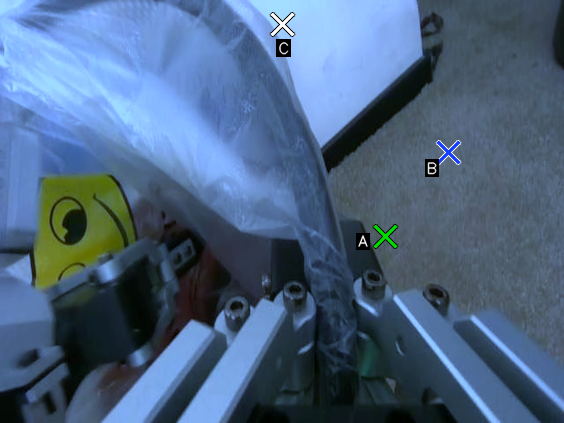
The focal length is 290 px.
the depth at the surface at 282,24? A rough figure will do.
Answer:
About 17 inches
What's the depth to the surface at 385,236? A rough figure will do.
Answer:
About 18 inches
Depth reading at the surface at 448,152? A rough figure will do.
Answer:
About 19 inches
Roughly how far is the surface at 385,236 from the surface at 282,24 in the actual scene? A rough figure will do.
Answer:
About 12 inches
